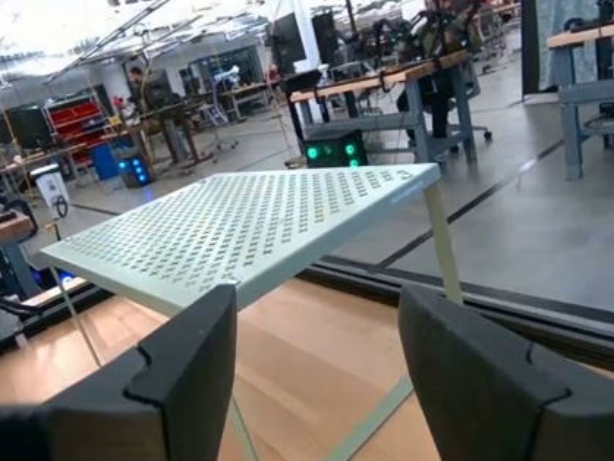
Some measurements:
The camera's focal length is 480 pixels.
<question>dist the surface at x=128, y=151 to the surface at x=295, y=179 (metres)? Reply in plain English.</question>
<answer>Roughly 4.54 m in a straight line.</answer>
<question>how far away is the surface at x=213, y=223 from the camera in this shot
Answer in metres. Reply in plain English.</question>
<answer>The depth is 0.38 m.</answer>
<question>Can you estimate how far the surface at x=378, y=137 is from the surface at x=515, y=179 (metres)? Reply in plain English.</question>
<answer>Around 1.12 m.</answer>
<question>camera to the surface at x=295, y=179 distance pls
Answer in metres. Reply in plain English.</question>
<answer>Approximately 0.43 m.</answer>
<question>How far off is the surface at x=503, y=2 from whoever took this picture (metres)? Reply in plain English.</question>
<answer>Looks like 5.13 m.</answer>
